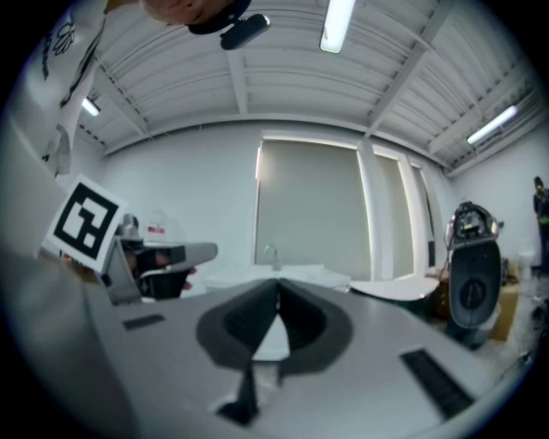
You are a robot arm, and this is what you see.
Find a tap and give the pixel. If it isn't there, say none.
(276, 266)

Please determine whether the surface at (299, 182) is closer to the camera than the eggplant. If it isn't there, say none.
none

